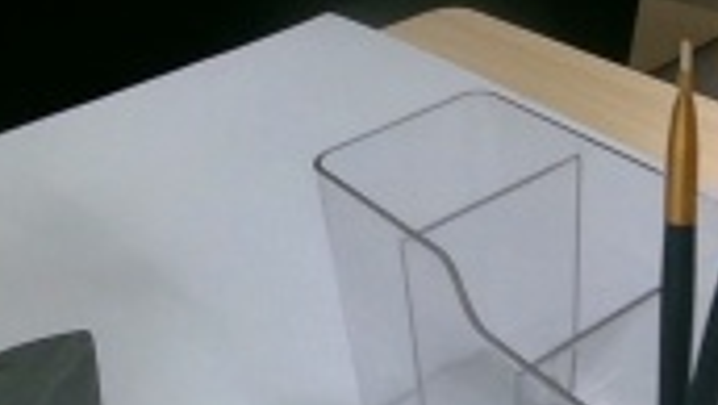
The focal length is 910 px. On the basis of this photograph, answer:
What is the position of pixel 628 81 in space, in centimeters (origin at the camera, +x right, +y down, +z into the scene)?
(15.7, -7.0, 53.3)

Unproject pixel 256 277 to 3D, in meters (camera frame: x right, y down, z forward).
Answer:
(-0.042, 0.032, 0.380)

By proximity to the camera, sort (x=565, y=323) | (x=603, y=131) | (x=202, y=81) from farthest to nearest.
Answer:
(x=202, y=81)
(x=603, y=131)
(x=565, y=323)

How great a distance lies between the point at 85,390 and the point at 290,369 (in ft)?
0.83

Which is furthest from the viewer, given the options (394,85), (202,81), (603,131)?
(202,81)

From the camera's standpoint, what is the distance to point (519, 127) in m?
0.26

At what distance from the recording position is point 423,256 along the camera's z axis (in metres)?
0.21

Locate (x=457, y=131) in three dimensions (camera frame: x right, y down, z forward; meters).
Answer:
(0.029, -0.020, 0.269)

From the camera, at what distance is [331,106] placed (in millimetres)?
508

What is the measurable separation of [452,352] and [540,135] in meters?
0.07

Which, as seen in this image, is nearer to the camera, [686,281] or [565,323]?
[686,281]

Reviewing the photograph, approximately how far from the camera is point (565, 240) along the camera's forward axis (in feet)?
0.83

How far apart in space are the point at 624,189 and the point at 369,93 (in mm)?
296

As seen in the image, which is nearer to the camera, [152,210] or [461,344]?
[461,344]

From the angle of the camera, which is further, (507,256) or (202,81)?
(202,81)

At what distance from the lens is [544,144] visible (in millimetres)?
253

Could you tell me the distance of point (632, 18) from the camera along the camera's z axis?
1.39 metres

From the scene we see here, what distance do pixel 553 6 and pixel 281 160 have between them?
0.88 m

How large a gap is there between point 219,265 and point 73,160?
146mm

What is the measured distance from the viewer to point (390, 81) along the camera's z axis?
1.724 feet

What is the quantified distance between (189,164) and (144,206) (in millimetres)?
40

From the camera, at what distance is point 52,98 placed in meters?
0.90

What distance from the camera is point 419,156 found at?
0.871 feet
